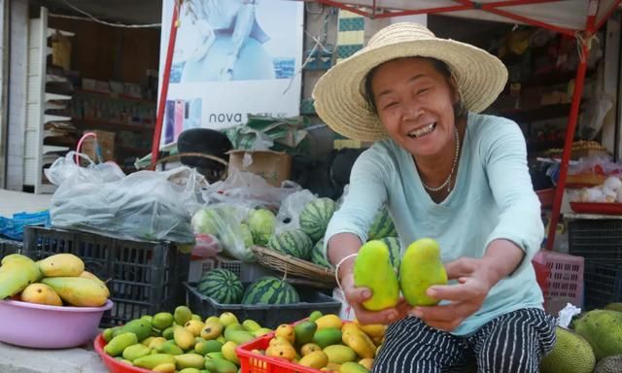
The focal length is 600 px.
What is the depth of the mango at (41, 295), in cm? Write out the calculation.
Opposite edges: (20, 295), (61, 300)
Real size ≈ 18.2 cm
Size in the image = sqrt((61 - 20)^2 + (300 - 295)^2) = 41 px
Distance = focal length * real size / size in the image = 600 * 18.2 / 41 = 266.3 cm
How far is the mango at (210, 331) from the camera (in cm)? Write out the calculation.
Opposite edges: (200, 330), (222, 330)
Real size ≈ 9.6 cm
Size in the image = 222 - 200 = 22 px
Distance = focal length * real size / size in the image = 600 * 9.6 / 22 = 261.8 cm
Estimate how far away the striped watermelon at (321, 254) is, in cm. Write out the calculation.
Opposite edges: (321, 238), (329, 268)
Real size ≈ 19.2 cm
Size in the image = sqrt((329 - 321)^2 + (268 - 238)^2) = 31 px
Distance = focal length * real size / size in the image = 600 * 19.2 / 31 = 371.6 cm
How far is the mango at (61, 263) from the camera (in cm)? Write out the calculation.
Opposite edges: (38, 265), (84, 264)
Real size ≈ 21.3 cm
Size in the image = sqrt((84 - 38)^2 + (265 - 264)^2) = 46 px
Distance = focal length * real size / size in the image = 600 * 21.3 / 46 = 277.8 cm
